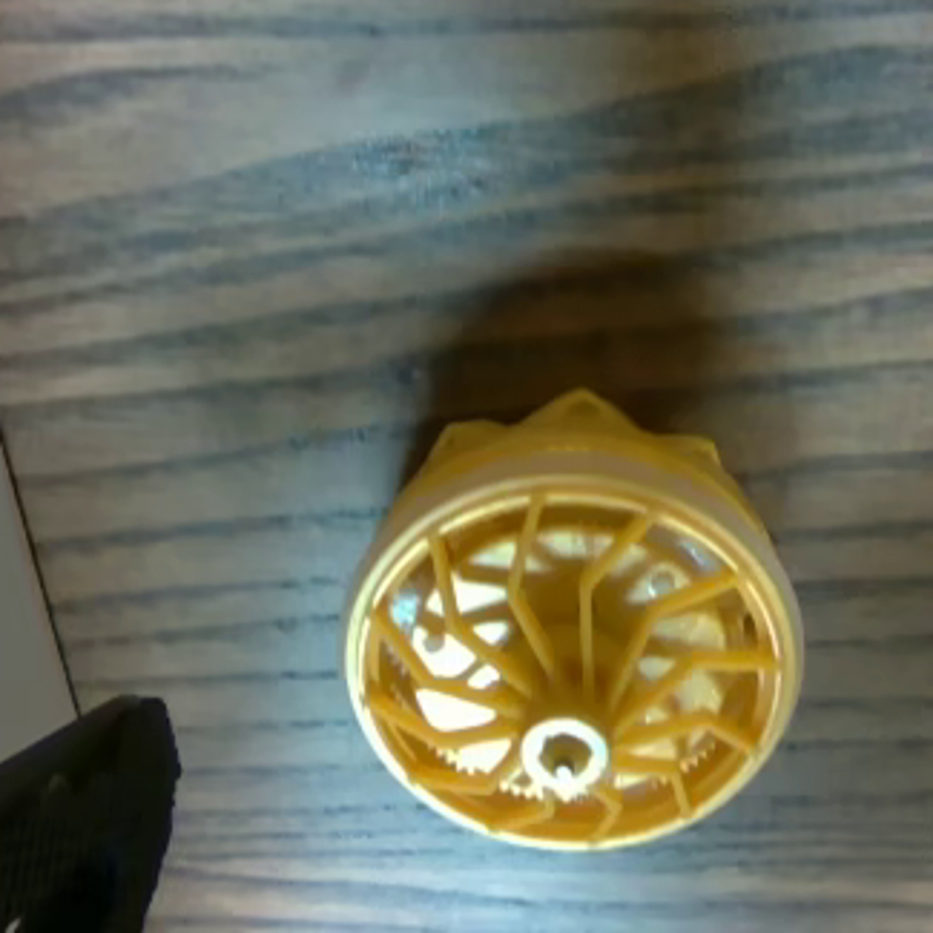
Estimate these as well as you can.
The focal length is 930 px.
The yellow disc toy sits 100 mm from the camera.
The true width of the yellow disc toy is 49 mm.
